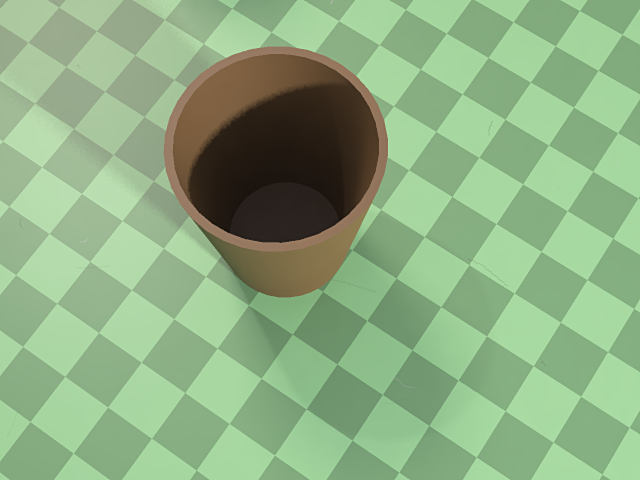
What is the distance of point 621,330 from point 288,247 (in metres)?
0.161

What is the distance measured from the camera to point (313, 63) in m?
0.355

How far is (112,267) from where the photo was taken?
1.401 feet

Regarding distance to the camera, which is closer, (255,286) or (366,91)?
(366,91)

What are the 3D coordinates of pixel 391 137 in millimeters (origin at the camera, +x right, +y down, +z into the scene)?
(31, -44, 446)

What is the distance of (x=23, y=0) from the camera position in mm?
469

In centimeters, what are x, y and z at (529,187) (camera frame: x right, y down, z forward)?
(8.9, -2.2, 43.8)

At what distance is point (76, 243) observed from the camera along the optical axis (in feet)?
1.412

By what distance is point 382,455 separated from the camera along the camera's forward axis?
1.317 ft

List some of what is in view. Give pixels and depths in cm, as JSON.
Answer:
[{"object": "cup", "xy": [277, 164], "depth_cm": 42.1}]

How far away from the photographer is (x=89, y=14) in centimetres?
46.6

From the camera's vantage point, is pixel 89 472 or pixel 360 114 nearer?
pixel 360 114

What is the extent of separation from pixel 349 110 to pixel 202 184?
0.204 ft

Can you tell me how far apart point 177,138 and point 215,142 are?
0.035 metres

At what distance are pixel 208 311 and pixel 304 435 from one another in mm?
64

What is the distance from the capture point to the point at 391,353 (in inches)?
16.32

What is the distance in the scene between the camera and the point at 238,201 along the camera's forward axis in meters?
0.428

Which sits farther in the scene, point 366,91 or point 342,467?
point 342,467
